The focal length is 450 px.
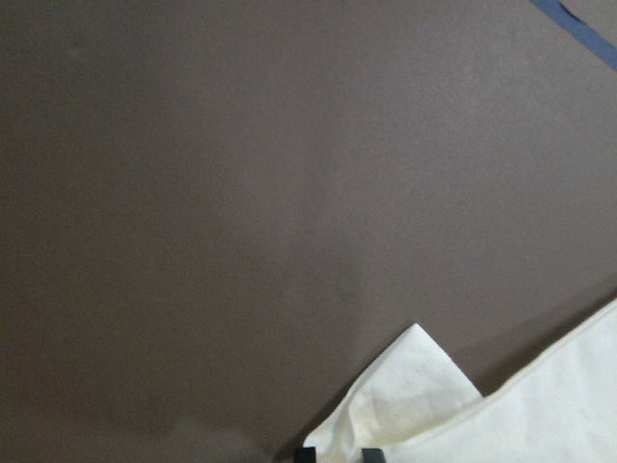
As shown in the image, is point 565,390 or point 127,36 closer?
point 127,36

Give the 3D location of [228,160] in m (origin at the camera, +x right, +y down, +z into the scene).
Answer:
(-0.030, -0.027, 0.166)

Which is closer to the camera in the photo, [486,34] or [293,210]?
[293,210]

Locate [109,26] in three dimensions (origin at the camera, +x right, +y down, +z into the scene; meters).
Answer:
(-0.071, -0.074, 0.160)

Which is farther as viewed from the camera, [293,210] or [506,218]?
[506,218]

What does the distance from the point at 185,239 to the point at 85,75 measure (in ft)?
0.219

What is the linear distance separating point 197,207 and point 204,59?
5.6 centimetres

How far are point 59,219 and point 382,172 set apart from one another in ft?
0.394

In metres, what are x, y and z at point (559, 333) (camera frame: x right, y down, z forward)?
(0.112, 0.044, 0.201)

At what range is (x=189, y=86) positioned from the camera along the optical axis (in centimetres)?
16.5

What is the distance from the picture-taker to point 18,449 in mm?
145

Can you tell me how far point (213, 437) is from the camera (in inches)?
6.28

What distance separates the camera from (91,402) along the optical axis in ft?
0.495

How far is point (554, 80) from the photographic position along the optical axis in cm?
20.6

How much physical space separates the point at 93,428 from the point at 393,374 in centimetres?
11.1

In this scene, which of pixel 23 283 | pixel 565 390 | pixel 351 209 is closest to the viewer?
pixel 23 283

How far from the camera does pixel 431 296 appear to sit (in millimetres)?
186

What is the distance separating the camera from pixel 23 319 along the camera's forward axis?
0.147 metres

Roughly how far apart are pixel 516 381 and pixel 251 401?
0.114 metres

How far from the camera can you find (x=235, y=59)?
0.169m

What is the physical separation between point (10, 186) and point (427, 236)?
154 millimetres

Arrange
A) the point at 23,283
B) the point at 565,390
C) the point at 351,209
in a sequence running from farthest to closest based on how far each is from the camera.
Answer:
the point at 565,390 → the point at 351,209 → the point at 23,283

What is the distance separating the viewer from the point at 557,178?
0.672 ft
